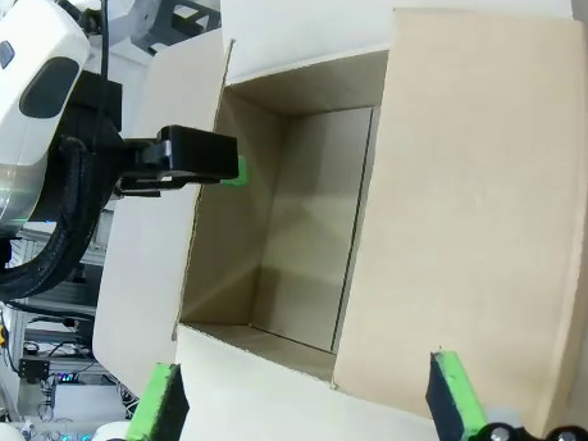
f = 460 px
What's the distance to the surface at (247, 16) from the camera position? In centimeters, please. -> Roughly 43.3 cm.
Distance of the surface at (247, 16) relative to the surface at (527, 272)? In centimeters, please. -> Estimated: 35.5 cm.
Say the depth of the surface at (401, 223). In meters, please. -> Roughly 0.254 m from the viewpoint.
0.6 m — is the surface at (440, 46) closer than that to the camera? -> Yes
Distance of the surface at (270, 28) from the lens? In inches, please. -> About 16.2 in.
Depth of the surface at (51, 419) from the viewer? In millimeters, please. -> Estimated at 1868 mm.
